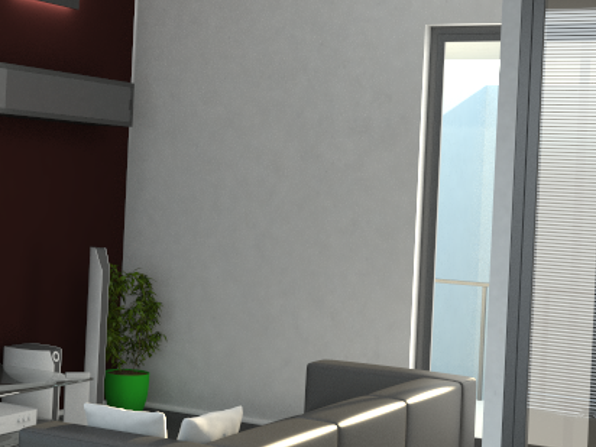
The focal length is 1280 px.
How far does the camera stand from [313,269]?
8588 mm

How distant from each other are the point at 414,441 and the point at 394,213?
244 cm

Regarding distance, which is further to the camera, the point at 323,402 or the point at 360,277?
the point at 360,277

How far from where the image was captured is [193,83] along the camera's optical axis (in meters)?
9.00

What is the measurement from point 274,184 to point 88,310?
151cm

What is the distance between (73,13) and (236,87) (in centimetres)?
123

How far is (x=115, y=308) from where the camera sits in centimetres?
870

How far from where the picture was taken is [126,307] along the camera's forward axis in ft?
30.4

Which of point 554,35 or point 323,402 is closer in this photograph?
point 554,35

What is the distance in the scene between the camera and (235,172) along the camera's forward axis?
8857 millimetres

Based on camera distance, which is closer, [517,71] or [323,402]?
[517,71]

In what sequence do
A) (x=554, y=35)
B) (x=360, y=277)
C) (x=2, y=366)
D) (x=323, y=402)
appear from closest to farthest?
1. (x=554, y=35)
2. (x=323, y=402)
3. (x=2, y=366)
4. (x=360, y=277)

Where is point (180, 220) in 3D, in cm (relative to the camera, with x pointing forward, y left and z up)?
(906, 84, 2)

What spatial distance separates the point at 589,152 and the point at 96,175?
6121 millimetres

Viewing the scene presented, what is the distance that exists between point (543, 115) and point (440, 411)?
3.41 m

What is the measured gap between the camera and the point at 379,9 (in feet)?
27.4

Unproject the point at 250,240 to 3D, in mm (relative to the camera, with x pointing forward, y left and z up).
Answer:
(8805, 325, -118)

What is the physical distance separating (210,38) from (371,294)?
7.01 ft

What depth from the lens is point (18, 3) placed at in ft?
26.4

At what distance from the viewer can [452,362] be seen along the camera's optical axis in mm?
8263

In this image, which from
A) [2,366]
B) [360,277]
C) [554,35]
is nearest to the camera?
[554,35]

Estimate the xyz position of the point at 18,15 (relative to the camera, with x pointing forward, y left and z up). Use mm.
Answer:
(8066, 1785, 1328)

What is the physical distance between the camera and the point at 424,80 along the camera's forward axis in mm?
8253
